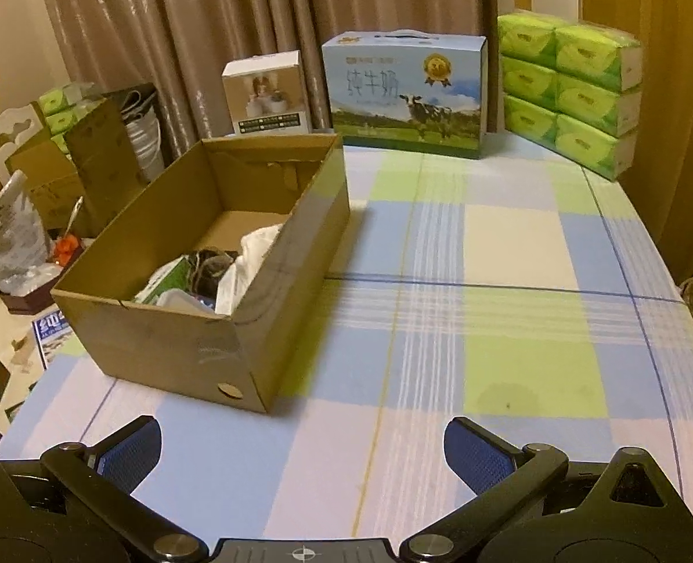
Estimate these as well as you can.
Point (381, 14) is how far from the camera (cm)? 134.8 cm
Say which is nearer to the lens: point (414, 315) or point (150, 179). point (414, 315)
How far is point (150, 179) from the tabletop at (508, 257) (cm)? 155.1 cm
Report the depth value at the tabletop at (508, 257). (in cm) 53.1 cm
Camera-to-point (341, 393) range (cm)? 40.1 cm
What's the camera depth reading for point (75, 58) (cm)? 153.0 cm
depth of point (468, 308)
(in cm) 47.3 cm
